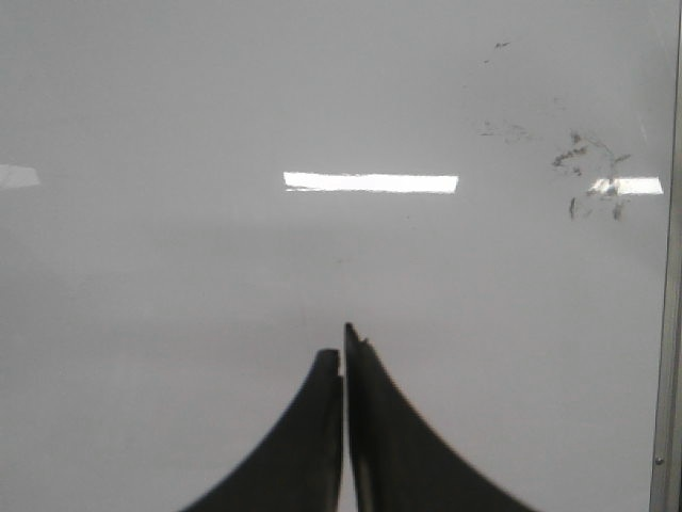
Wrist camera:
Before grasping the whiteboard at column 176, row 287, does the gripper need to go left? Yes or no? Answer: yes
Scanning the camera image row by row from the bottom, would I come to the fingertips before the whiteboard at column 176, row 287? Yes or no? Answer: yes
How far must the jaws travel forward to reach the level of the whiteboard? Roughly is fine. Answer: 224 millimeters
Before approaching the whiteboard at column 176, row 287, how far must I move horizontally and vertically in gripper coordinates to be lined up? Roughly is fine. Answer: left by 114 millimeters, then down by 82 millimeters
